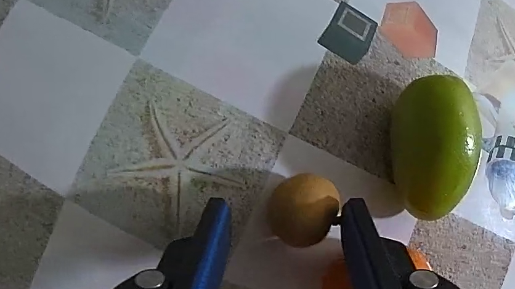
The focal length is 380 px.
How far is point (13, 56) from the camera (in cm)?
12.6
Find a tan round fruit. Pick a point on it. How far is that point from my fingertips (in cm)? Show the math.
Where the fingertips would meet: pixel (281, 206), depth ≈ 13.1 cm
Tan round fruit: pixel (305, 204), depth ≈ 11.8 cm
Ahead = object depth - fingertip depth = 11.8 - 13.1 = -1.3 cm
Right of the fingertips ≈ 0.8 cm
Down from the fingertips ≈ -0.4 cm
Distance = sqrt(ahead^2 + right^2 + down^2) = sqrt((-1.3)^2 + 0.8^2 + (-0.4)^2) = 1.6 cm
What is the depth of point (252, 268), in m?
0.131
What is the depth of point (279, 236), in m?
0.126
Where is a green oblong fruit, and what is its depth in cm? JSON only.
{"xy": [435, 130], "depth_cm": 12.2}
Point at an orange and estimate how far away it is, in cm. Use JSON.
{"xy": [336, 285], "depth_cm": 11.3}
